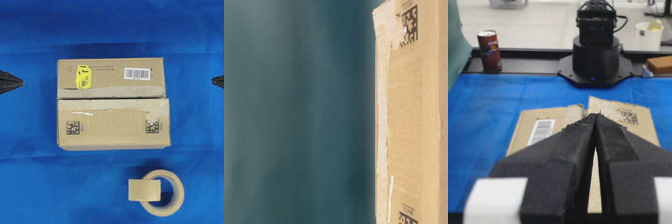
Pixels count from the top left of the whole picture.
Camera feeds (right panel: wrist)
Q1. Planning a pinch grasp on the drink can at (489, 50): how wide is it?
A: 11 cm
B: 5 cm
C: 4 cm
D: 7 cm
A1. B: 5 cm

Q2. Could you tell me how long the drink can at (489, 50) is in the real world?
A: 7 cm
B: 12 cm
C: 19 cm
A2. B: 12 cm

